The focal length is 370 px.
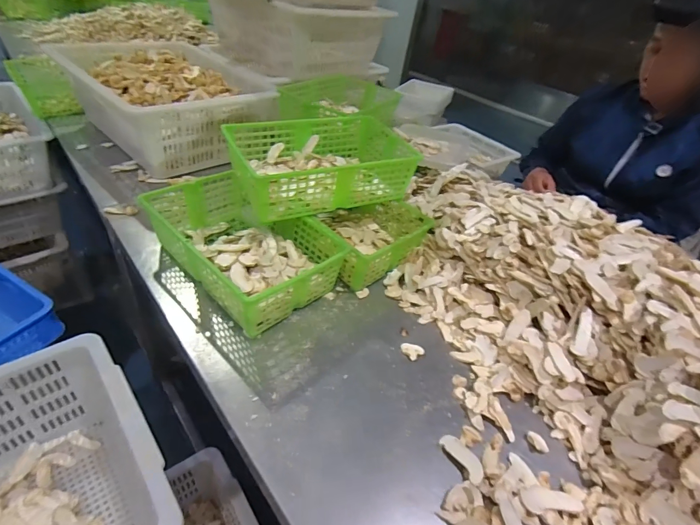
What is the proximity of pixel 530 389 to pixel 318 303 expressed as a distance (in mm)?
374

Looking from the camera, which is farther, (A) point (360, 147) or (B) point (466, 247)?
(A) point (360, 147)

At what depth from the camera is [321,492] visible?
1.474 ft

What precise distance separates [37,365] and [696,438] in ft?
3.110

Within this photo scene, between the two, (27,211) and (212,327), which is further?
(27,211)

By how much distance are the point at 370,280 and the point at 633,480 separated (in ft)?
1.538

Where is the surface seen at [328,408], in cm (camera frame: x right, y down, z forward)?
(-3.1, 20.7, 53.0)

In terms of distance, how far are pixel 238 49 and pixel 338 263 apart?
913mm

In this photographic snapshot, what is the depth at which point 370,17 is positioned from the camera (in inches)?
44.22

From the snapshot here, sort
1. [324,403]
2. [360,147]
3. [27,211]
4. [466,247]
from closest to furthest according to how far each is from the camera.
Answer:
[324,403], [466,247], [360,147], [27,211]

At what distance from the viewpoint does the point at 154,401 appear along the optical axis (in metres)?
1.184

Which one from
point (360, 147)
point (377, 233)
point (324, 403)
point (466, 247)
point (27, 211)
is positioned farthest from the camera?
point (27, 211)

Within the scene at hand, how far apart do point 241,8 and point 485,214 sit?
3.009 ft

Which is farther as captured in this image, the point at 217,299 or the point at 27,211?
the point at 27,211

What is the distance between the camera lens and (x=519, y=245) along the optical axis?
66.3 cm

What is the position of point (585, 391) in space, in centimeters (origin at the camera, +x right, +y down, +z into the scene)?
(37.4, 20.5, 59.2)

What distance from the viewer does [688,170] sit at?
3.133 feet

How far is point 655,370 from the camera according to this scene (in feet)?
1.635

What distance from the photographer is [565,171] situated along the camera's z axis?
46.34 inches

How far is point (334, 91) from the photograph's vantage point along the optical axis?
1117mm

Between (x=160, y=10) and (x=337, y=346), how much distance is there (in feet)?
6.432

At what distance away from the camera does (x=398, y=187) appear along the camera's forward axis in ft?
2.494

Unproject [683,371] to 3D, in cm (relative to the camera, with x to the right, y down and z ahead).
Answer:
(43.4, 14.1, 48.5)
